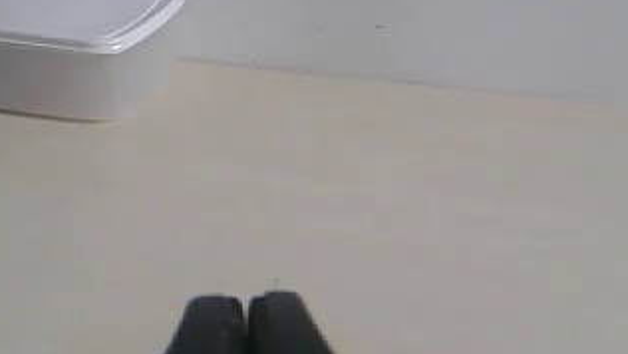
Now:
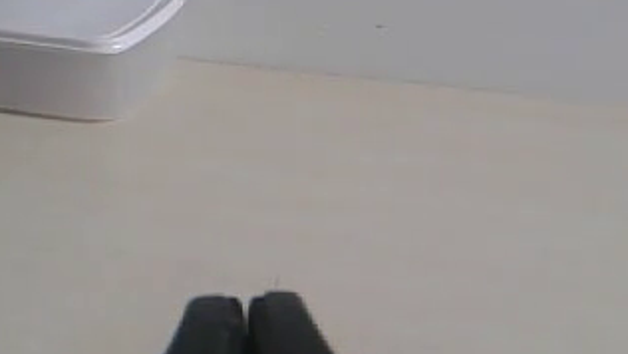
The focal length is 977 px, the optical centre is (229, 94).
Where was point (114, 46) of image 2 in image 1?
[113, 47]
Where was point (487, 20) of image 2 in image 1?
[487, 21]
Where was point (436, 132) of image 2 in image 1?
[435, 133]
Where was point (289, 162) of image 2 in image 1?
[288, 162]
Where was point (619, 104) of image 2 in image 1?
[618, 105]
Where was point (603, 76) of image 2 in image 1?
[602, 77]
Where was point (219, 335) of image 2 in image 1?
on the gripper
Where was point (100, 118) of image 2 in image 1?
[99, 119]
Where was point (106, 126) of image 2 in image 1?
[105, 126]
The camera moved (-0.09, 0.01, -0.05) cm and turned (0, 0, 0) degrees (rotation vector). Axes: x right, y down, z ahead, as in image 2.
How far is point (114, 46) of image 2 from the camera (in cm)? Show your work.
Same point in image 1: (113, 47)
Lens distortion: small
With the camera's turn undone = (113, 47) rotated by (0, 0, 0) degrees = (113, 47)
Parallax in x = 113 - 114 = -1 px, too small to triangulate
Depth ≈ 65.2 cm
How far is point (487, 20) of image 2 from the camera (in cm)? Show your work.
Same point in image 1: (487, 21)
Lens distortion: small
With the camera's turn undone = (487, 21) rotated by (0, 0, 0) degrees = (487, 21)
Parallax in y = 21 - 20 = 1 px, too small to triangulate
Depth ≈ 70.8 cm
